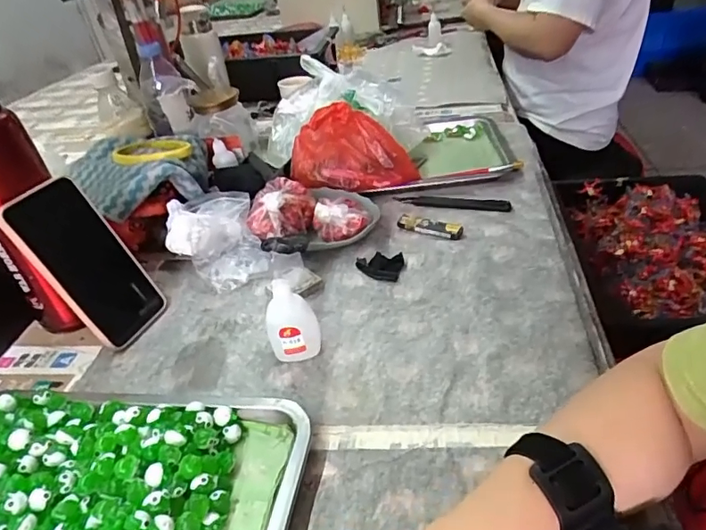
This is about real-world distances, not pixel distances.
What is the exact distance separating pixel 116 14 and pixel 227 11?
4.578 ft

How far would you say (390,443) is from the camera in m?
0.380

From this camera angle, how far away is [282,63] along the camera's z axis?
98.4 centimetres

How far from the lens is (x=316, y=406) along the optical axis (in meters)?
0.420

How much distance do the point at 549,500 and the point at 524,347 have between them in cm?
17.6

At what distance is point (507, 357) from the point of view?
0.424m

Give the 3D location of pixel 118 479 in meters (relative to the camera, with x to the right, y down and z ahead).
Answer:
(-0.162, 0.148, 0.359)

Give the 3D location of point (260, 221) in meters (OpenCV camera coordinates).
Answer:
(-0.107, -0.050, 0.598)

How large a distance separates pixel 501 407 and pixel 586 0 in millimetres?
883

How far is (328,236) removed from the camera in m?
0.611

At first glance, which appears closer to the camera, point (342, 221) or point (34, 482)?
point (34, 482)

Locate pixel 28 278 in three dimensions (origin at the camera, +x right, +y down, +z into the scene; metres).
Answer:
(-0.309, 0.013, 0.503)

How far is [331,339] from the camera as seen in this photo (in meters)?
0.479

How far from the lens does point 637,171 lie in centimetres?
116.0

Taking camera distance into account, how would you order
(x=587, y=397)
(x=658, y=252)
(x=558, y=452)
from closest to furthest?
(x=558, y=452) → (x=587, y=397) → (x=658, y=252)

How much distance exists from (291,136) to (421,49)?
657 millimetres

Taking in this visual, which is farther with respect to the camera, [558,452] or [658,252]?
[658,252]

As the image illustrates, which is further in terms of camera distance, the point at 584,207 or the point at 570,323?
the point at 584,207

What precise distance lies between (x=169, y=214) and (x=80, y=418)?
26.1cm

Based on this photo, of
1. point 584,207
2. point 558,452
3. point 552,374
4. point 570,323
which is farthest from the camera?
point 584,207

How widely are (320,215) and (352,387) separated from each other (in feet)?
0.753

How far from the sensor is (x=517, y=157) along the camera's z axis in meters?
0.710

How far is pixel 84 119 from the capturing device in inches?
45.31
